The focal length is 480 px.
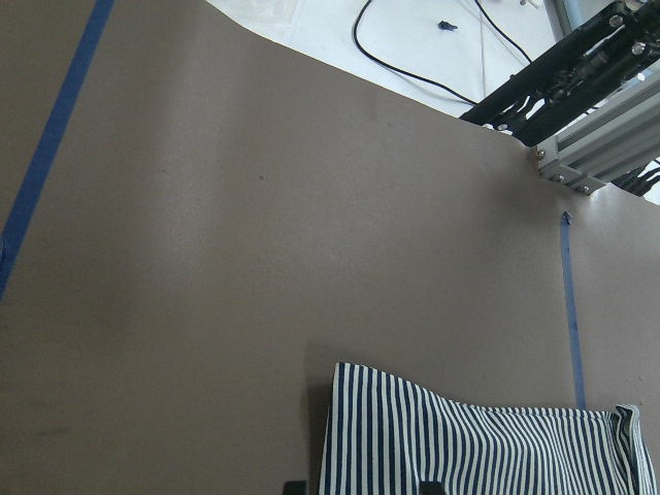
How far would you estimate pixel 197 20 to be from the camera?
1.100 feet

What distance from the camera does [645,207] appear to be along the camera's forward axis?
49.7 cm

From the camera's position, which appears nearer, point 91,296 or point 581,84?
point 91,296

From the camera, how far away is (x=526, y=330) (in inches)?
14.61

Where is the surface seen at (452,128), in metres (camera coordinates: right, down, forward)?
(0.104, -0.104, 0.411)

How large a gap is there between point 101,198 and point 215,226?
64 millimetres

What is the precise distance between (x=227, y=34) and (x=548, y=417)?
1.185 ft

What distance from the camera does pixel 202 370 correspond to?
10.34 inches

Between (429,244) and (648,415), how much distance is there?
0.24 meters

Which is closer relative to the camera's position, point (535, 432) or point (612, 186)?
point (535, 432)

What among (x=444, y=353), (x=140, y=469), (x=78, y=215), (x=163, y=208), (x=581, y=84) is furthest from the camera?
(x=581, y=84)

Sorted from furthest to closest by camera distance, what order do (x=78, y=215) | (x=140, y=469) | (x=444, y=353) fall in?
(x=444, y=353)
(x=78, y=215)
(x=140, y=469)

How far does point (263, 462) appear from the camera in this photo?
26.1cm

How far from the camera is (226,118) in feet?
1.05

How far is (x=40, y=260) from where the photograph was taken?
246 millimetres

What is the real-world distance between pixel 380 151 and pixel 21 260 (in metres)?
0.24

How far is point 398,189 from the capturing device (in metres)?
0.36

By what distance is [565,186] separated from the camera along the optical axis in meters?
0.45

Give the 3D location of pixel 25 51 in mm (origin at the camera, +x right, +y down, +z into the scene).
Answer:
(-178, -116, 278)

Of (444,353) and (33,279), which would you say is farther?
(444,353)

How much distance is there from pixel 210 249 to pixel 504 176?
0.27 metres

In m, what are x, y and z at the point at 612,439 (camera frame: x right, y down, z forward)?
(0.218, 0.147, 0.370)

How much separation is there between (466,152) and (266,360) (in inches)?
9.79
